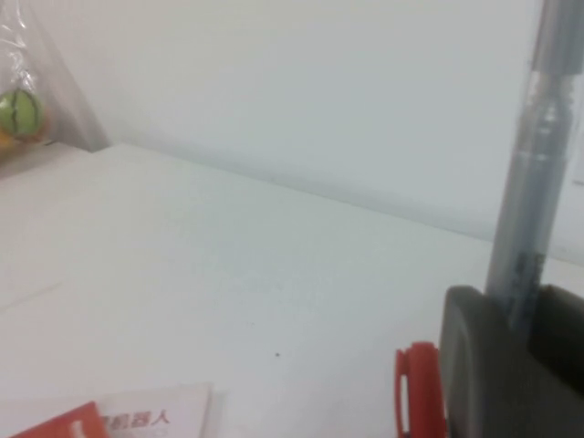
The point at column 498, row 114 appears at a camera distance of 48.2 centimeters.
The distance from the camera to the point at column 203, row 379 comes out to 41.2 centimeters.
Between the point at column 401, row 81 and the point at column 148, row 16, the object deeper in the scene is the point at column 148, row 16.
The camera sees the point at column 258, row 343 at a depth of 44.3 centimeters.
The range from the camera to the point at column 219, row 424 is 36.9 centimeters.
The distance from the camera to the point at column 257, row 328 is 46.3 centimeters.
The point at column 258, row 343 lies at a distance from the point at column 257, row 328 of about 2.2 centimeters.
